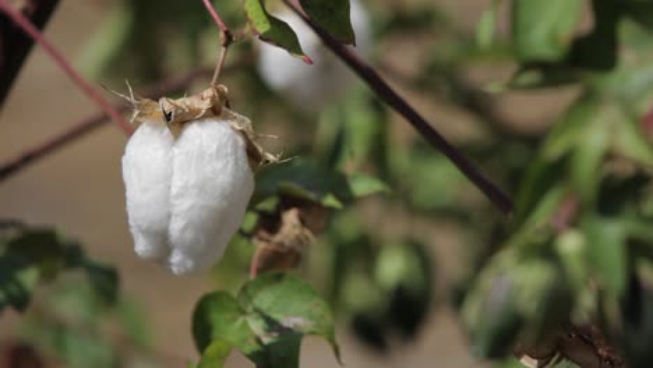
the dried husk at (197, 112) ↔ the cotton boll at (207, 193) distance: 2.5 centimetres
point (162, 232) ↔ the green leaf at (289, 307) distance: 7.6 centimetres
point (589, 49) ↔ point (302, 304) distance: 22.4 centimetres
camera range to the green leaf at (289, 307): 61.9 centimetres
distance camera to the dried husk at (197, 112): 56.1 centimetres
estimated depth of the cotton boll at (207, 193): 55.3 centimetres
